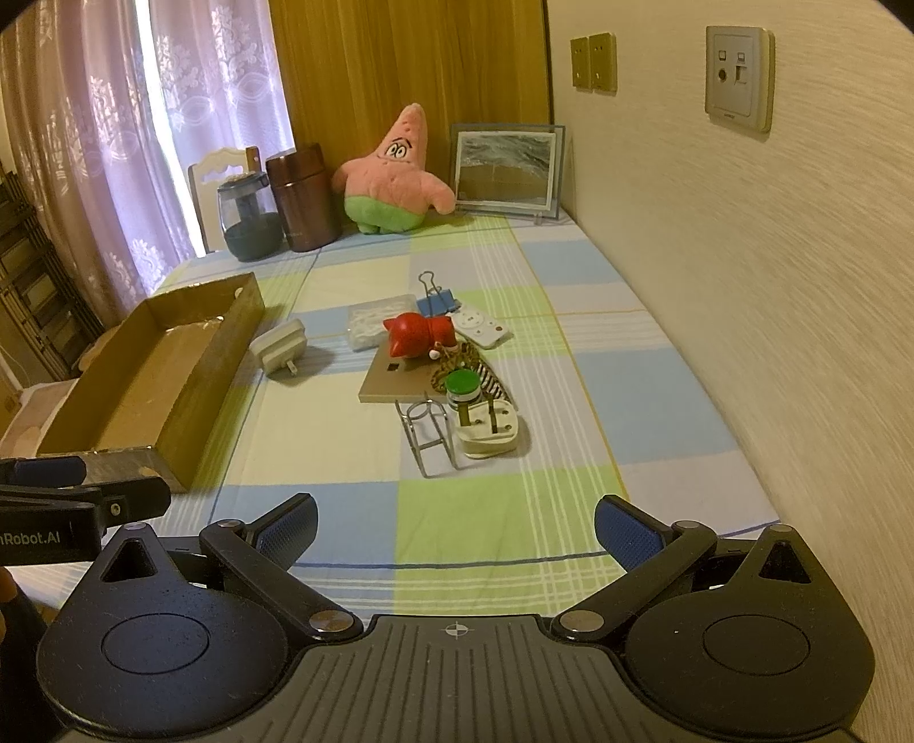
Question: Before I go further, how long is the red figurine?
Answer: roughly 65 millimetres

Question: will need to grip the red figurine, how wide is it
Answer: roughly 41 millimetres

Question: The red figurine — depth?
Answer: roughly 411 millimetres

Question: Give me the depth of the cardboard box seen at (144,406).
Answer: roughly 439 millimetres

